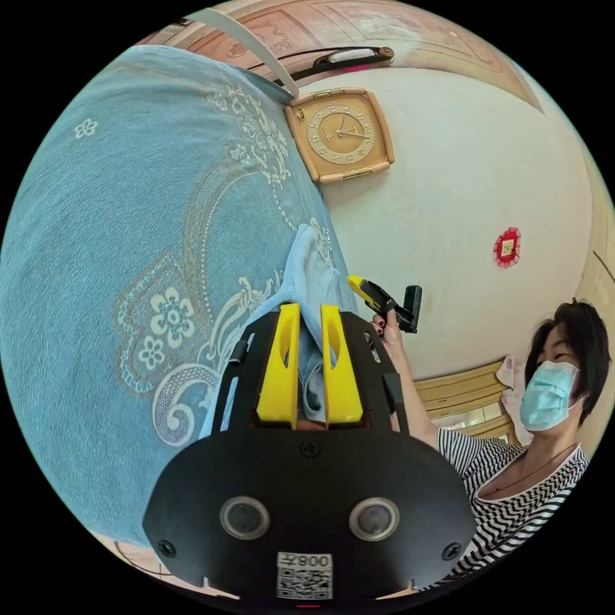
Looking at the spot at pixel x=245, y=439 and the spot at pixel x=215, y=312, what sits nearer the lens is the spot at pixel x=245, y=439.
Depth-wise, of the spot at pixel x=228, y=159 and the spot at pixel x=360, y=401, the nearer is the spot at pixel x=360, y=401.
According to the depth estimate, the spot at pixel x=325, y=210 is 27 inches from the camera.
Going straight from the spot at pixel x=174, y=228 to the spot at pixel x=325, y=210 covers 28 inches.
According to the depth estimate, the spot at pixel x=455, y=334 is 47 inches from the camera.
